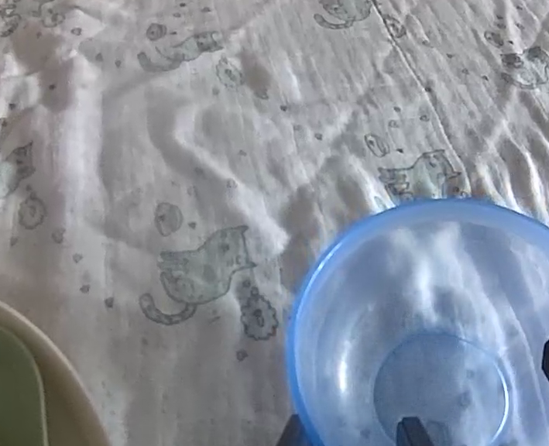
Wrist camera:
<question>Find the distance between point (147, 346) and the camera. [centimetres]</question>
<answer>19.6 centimetres</answer>
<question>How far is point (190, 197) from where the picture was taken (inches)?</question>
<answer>9.1 inches</answer>
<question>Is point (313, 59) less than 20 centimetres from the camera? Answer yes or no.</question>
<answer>No</answer>
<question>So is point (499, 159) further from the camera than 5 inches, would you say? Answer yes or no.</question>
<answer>Yes</answer>
